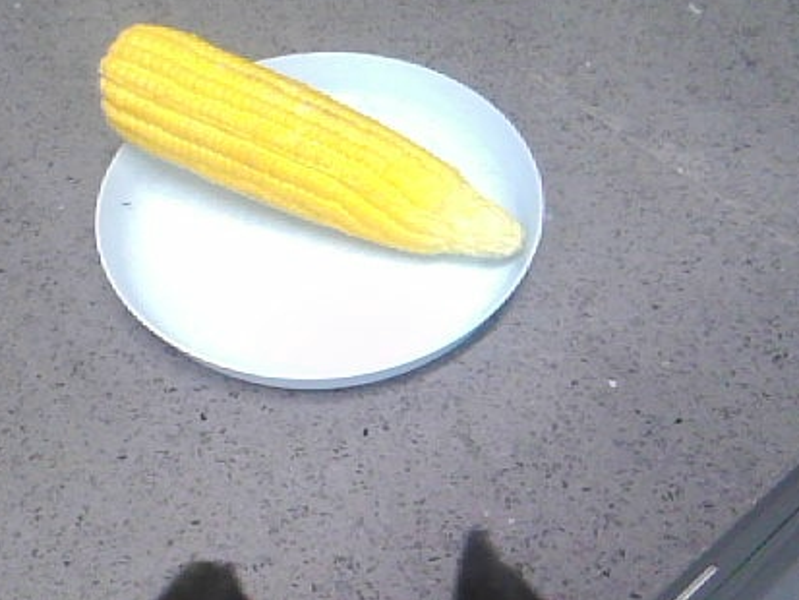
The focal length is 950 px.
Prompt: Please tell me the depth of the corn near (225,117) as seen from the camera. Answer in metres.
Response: Depth: 0.370 m.

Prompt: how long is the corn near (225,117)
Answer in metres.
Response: That's around 0.182 m.

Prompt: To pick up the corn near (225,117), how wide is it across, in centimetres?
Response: About 4.6 cm across.

